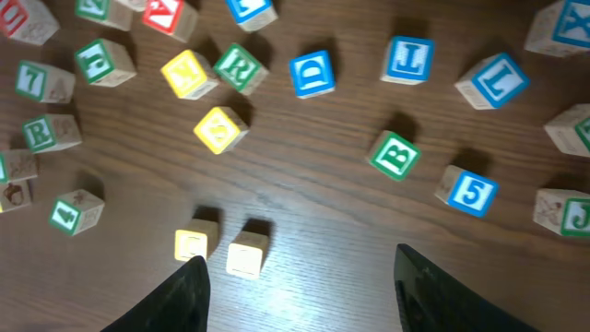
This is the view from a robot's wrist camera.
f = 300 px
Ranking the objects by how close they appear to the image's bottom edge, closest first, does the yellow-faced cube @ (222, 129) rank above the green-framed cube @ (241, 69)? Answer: yes
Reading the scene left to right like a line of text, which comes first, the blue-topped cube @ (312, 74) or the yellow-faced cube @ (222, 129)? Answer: the yellow-faced cube
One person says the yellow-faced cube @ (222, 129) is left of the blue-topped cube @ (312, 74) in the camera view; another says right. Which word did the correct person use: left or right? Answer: left
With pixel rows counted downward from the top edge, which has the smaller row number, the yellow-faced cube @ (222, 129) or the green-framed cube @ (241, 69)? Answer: the green-framed cube
